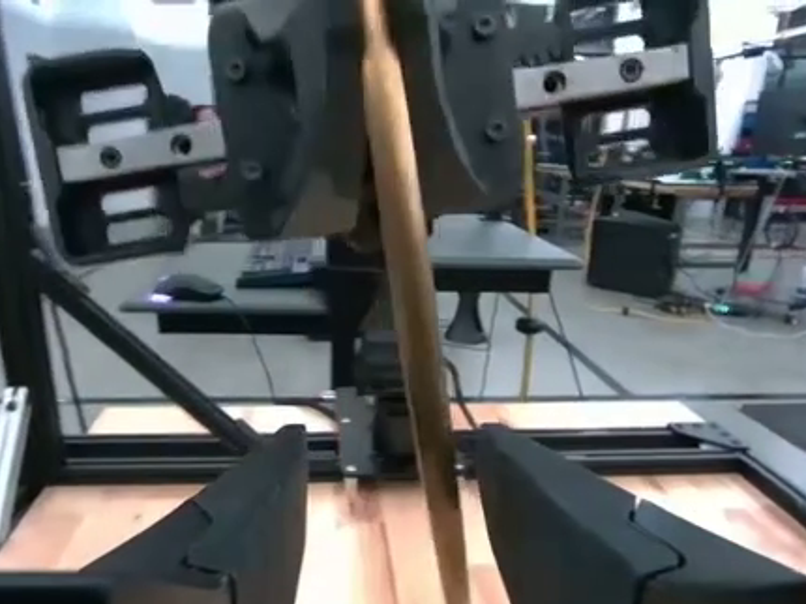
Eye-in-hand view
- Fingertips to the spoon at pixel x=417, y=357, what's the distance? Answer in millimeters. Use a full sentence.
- The gap between the jaw tips and the spoon at pixel x=417, y=357 is about 18mm.
